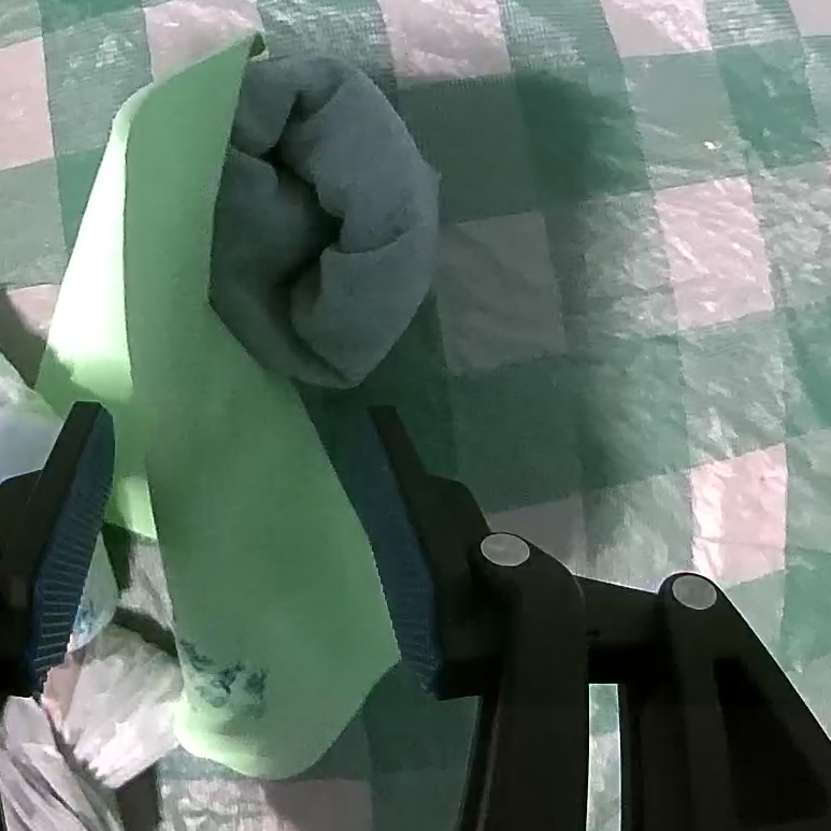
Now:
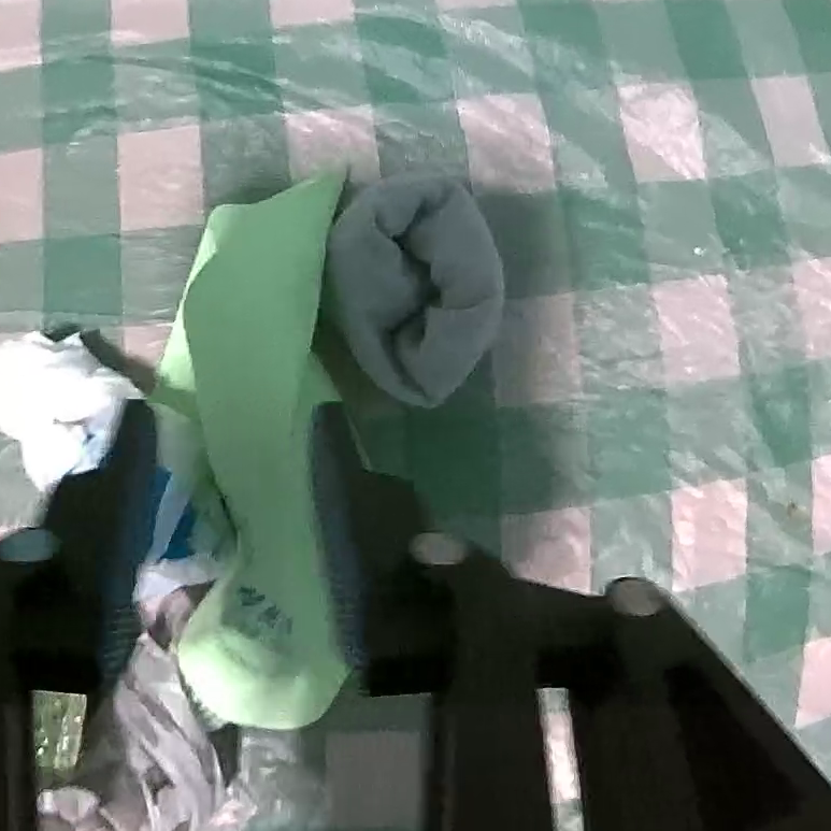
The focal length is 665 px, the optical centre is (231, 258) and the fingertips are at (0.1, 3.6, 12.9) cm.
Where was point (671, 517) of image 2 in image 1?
[690, 503]
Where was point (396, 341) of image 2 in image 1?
[289, 297]
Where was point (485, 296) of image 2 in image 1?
[402, 227]
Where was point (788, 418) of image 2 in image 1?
out of view
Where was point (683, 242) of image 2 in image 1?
[689, 135]
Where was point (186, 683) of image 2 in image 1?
[65, 742]
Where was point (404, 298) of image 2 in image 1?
[286, 238]
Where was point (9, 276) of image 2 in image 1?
out of view
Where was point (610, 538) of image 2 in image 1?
[610, 535]
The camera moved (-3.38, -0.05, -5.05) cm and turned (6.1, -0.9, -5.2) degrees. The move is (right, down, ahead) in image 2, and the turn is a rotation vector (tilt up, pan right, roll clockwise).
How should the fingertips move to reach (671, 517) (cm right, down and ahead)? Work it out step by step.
Same point in image 1: (690, 503)
Lens distortion: noticeable, but triangulation still works here
Without the rotation = (690, 503) rotated by (-6.1, 0.9, 5.2) degrees = (700, 635)
Disparity in y = 635 - 517 = 118 px
Pixels from centre = 635 - 258 = 377 px
Depth = (focal length * move down - pixels from centre * move ahead) / disparity = (665 * (-0.05) - 377 * (-5.05)) / 118 = (-33.25 - (-1903.85)) / 118 = 1870.6 / 118 = 15.9 cm
Right of the camera ~ 13.5 cm
Down from the camera ~ 8.0 cm
From the fingertips = (right, down, depth) - fingertips = (13.5, 8.0, 15.9) - (0.1, 3.6, 12.9) = (13.4, 4.4, 3.0) cm
Between the fingers? no
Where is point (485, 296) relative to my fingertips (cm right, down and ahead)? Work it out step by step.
Same point in image 1: (402, 227)
Lens distortion: too large to triangulate
Depth ~ 16.2 cm
Right of the camera ~ 6.5 cm
Down from the camera ~ 1.0 cm
From the fingertips = (right, down, depth) - fingertips = (6.5, 1.0, 16.2) - (0.1, 3.6, 12.9) = (6.4, -2.6, 3.3) cm
Between the fingers? no
